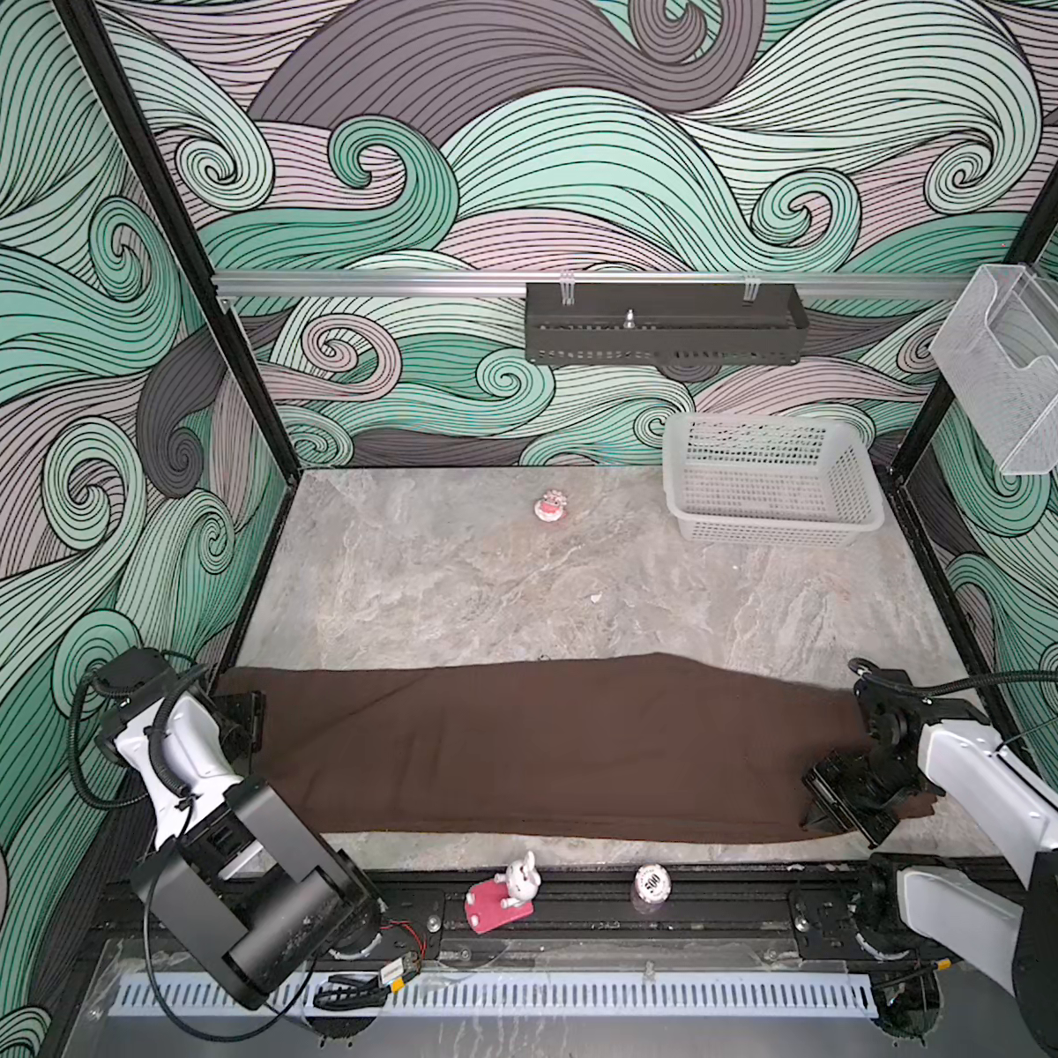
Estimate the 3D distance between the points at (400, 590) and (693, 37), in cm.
87.0
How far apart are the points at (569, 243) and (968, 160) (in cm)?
55.1
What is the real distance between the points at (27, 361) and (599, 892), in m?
0.87
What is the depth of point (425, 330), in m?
1.06
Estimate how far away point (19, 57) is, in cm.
66.9
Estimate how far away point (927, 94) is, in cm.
80.2
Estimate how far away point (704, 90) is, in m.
0.81
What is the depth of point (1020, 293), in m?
0.92
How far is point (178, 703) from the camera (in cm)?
54.6
